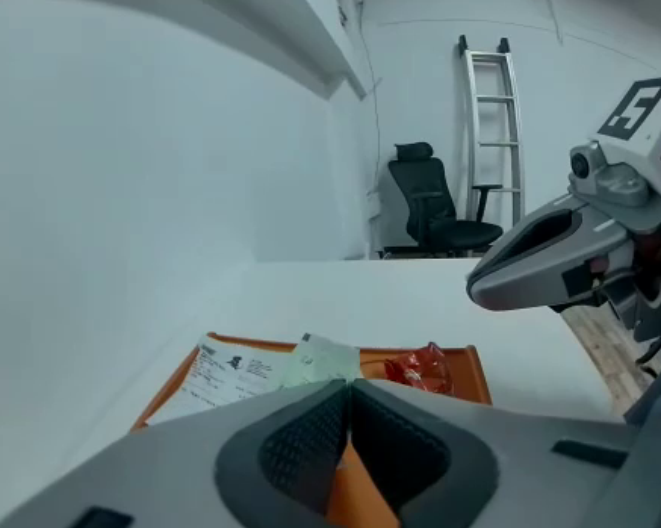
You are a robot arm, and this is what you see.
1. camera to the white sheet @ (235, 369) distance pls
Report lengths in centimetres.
17.2 centimetres
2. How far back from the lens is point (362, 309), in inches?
13.7 inches
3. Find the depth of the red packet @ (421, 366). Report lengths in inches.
5.6 inches
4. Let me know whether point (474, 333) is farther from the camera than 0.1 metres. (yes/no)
yes
